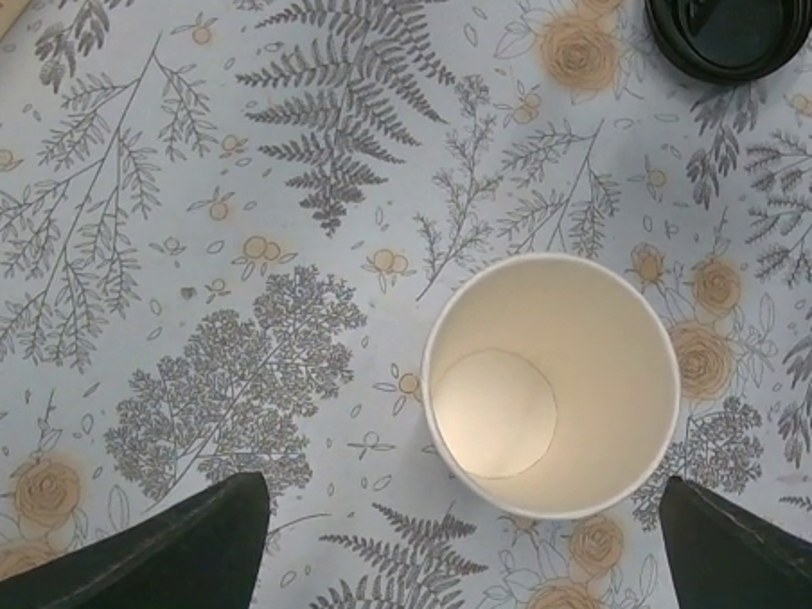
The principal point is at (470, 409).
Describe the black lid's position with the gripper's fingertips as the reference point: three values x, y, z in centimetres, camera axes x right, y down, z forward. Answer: 13.9, -22.0, 22.0
